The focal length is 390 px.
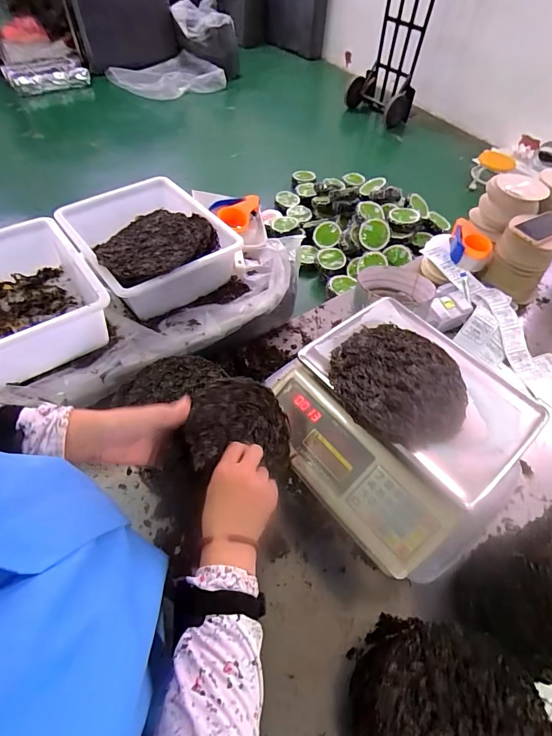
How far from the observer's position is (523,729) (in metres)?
0.461

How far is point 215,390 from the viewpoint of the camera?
0.477 metres

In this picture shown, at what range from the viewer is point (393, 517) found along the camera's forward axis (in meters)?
0.535

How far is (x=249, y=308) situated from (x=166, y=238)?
0.225m

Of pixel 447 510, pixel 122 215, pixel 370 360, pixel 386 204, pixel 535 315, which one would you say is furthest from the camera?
pixel 386 204

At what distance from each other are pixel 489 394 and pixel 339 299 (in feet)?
1.856

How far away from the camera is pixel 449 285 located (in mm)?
1081

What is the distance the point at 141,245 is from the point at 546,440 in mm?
976

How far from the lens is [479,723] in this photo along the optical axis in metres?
0.466

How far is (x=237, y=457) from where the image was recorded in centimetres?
45.8

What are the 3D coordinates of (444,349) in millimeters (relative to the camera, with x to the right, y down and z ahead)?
(272, -30, 631)

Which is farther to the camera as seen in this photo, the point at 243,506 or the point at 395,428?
the point at 395,428

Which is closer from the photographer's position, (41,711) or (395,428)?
(41,711)

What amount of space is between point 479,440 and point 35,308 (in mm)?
863

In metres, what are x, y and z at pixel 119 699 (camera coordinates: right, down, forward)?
(-0.091, 0.193, 0.228)

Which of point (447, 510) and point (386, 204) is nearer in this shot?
point (447, 510)

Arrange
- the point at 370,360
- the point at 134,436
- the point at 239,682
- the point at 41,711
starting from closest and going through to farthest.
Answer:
1. the point at 41,711
2. the point at 239,682
3. the point at 134,436
4. the point at 370,360

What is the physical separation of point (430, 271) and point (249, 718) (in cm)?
112.8

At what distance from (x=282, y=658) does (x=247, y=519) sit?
386mm

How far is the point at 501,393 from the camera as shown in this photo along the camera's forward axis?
1.973ft

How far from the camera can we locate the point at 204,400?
1.508 feet

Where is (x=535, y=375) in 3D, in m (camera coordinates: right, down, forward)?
(0.664, 0.019, 0.999)

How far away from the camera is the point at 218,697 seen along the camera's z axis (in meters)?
0.296
